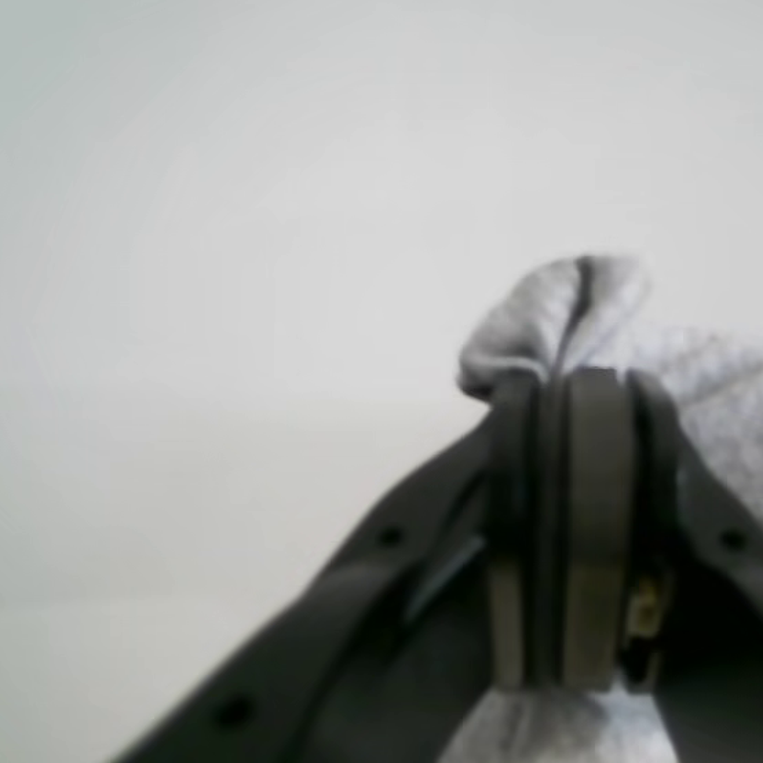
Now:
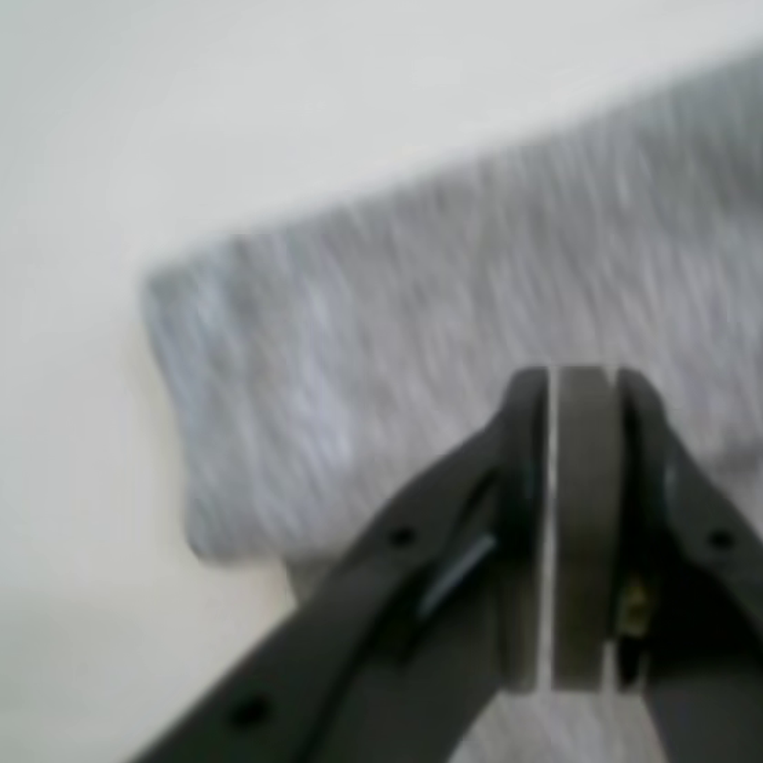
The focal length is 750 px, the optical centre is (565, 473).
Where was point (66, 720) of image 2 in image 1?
out of view
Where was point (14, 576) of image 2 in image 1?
hidden
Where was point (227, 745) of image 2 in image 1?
on the gripper
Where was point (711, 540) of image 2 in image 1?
on the gripper
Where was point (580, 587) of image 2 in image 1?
on the gripper
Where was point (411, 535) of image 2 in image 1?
on the gripper
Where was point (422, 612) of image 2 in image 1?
on the gripper
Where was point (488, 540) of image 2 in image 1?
on the gripper
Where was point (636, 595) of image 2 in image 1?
on the gripper
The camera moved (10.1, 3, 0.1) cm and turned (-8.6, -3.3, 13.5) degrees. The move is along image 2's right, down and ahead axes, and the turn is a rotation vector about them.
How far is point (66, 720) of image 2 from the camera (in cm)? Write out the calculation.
Same point in image 1: out of view, so can't triangulate
Depth ≈ 24.8 cm
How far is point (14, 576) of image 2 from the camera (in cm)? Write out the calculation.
Same point in image 1: hidden, so can't triangulate
Depth ≈ 25.1 cm
